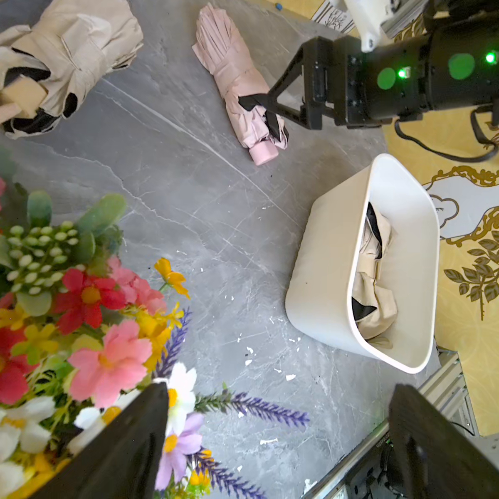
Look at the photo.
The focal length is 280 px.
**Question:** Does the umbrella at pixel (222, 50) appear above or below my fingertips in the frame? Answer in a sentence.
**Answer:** In the frame, the umbrella at pixel (222, 50) is above the fingertips.

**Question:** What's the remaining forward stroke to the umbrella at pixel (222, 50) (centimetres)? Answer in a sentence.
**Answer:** Looking down the gripper's axis, the fingertips are behind the umbrella at pixel (222, 50) by 36.7 centimetres.

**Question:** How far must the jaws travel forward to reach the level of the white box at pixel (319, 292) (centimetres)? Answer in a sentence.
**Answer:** The forward distance from the fingertips along the gripper's pointing direction to the white box at pixel (319, 292) is 20.8 centimetres.

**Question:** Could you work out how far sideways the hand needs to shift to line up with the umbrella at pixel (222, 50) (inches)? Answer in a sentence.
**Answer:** Centering the tool tip on the umbrella at pixel (222, 50) calls for a sideways translation of 2.7 inches to the left.

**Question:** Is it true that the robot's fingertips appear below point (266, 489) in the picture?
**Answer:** No.

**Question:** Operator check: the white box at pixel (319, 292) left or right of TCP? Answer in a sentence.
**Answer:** Horizontally, the white box at pixel (319, 292) is offset from the gripper to the right.

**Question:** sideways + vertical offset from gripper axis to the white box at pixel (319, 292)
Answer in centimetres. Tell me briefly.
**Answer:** Go 5.2 centimetres to the right and 11.2 centimetres down.

